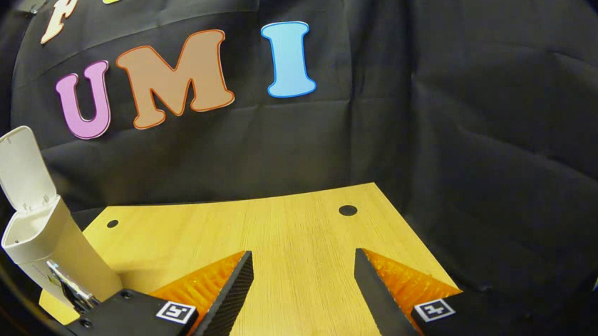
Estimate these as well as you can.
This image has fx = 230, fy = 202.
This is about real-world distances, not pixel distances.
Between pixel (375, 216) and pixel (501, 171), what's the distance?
50.7 centimetres
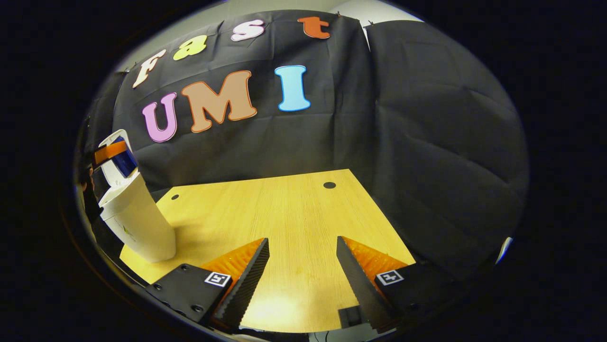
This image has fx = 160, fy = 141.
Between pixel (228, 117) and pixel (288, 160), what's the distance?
43.0 centimetres
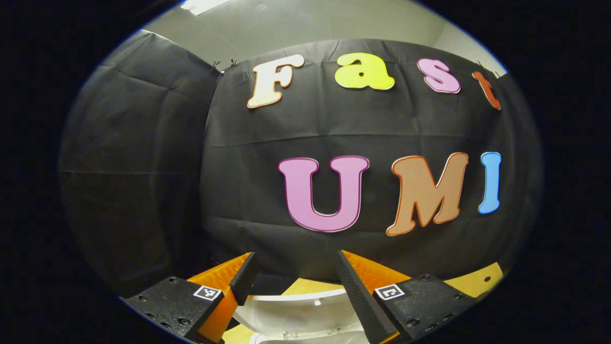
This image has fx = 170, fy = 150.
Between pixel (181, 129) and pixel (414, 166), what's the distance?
85.3 centimetres
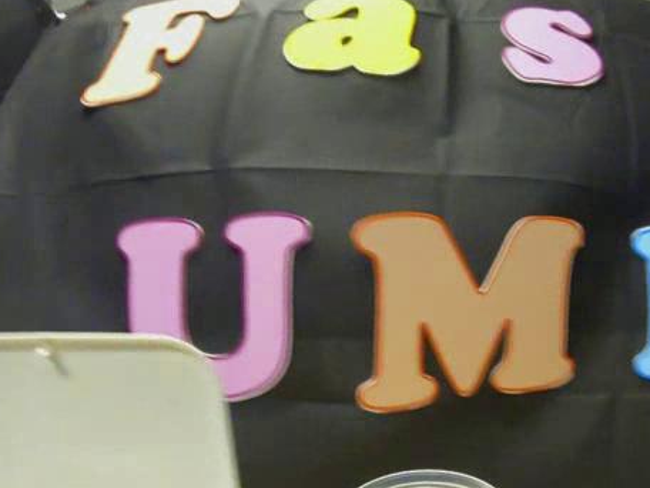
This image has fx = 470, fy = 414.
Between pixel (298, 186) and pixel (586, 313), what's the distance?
45.7 centimetres
